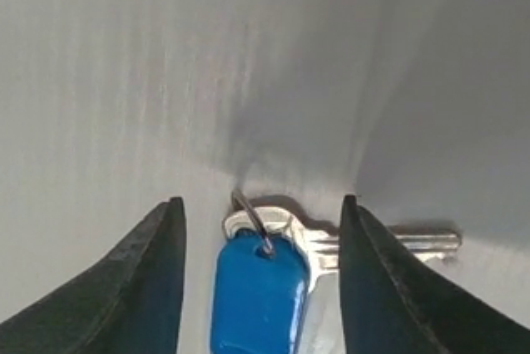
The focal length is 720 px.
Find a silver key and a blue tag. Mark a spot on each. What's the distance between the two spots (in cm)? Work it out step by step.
Silver key: pixel (435, 242), depth ≈ 15.4 cm
Blue tag: pixel (259, 288), depth ≈ 16.9 cm
Difference in the image plane ≈ 4.0 cm
Depth difference = 16.9 − 15.4 = 1.5 cm
Straight-line distance = √(difference in the image plane² + depth difference²) = √(4.0² + 1.5²) = 4.3 cm
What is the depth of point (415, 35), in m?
0.137
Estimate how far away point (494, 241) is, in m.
0.150
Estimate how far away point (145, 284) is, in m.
0.100
